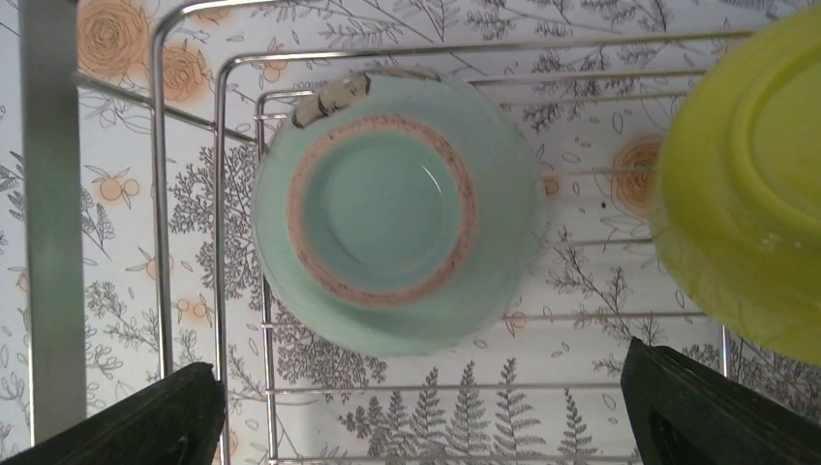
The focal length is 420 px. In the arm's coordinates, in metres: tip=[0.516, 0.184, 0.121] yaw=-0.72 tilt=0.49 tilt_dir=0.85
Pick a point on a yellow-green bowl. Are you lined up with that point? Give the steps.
Yellow-green bowl: pixel (737, 191)
Going straight down, the gripper lands at: (422, 347)
Offset right in the picture ≈ 0.085 m
Offset up in the picture ≈ 0.046 m
Picture right, in the arm's axes = (cos(yaw), sin(yaw)) = (cos(-0.72), sin(-0.72)) = (0.752, -0.659)
Picture up, in the arm's axes = (-sin(yaw), cos(yaw)) = (0.659, 0.752)
Move = offset right * picture right + offset up * picture up = 0.085 * (0.752, -0.659) + 0.046 * (0.659, 0.752) = (0.094, -0.021) m
New position = tip + move = (0.516, 0.184) + (0.094, -0.021) = (0.610, 0.163) m
Length of the move = sqrt(0.094^2 + (-0.021)^2) = 0.096 m
Lined up (within 0.02 m)? 0.096 >= 0.02, so no
